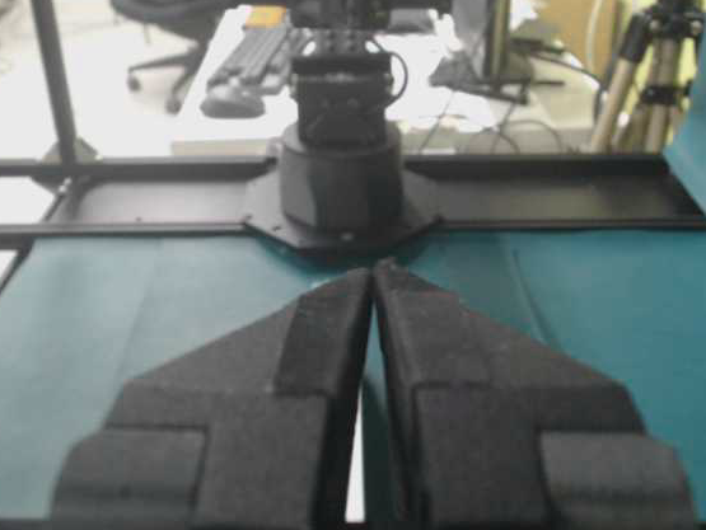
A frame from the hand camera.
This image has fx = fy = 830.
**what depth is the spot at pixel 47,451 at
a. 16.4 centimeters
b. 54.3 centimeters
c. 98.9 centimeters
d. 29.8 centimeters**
b. 54.3 centimeters

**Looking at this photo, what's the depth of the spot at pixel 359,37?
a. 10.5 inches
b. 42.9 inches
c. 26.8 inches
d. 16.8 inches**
c. 26.8 inches

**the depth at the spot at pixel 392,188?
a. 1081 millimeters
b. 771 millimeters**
b. 771 millimeters

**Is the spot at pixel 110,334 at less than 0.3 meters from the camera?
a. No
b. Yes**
a. No

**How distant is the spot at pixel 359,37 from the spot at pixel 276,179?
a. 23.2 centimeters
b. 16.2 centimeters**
a. 23.2 centimeters

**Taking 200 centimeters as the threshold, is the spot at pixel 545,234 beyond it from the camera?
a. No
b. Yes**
a. No

